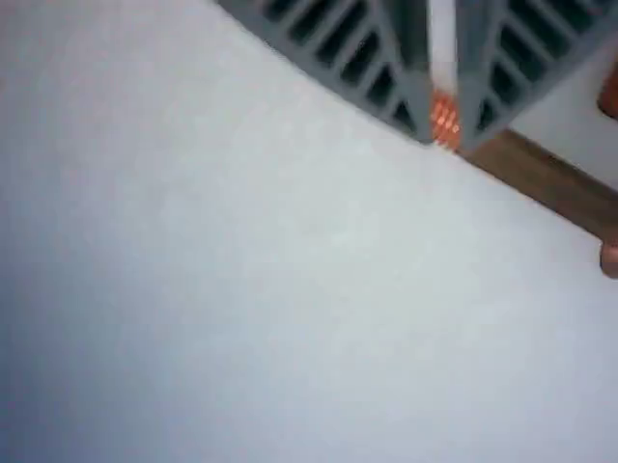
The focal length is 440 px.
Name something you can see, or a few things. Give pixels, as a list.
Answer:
- copper bolt (444, 118)

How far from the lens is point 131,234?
7.75 inches

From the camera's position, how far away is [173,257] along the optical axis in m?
0.19
